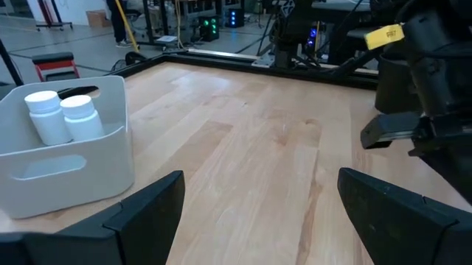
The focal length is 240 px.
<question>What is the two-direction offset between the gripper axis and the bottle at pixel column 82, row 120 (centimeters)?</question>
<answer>left: 22.1, then down: 3.5</answer>
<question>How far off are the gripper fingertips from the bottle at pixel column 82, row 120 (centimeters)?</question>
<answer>30.7</answer>
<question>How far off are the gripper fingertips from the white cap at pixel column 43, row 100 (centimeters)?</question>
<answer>34.2</answer>
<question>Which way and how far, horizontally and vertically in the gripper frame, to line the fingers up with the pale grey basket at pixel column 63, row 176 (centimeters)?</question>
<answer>left: 18.0, then down: 6.0</answer>
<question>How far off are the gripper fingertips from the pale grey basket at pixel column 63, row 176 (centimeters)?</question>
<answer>21.7</answer>
